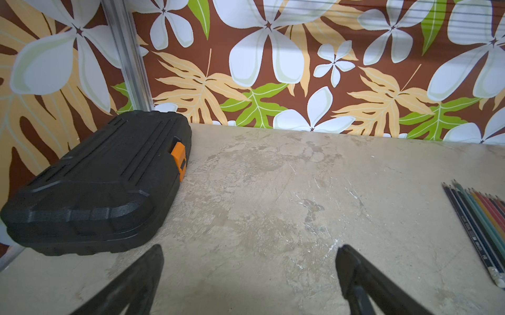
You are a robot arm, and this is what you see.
- Sideways move to line up with the orange latch near (178, 152), please. Report lengths in mm. A rough figure will do. Format: JSON Count left as positive.
- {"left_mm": 112}
- The orange latch near (178, 152): how far in front of the fingers, along the direction the hand points? Report lengths in mm. A rough figure will do. Format: JSON
- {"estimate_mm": 185}
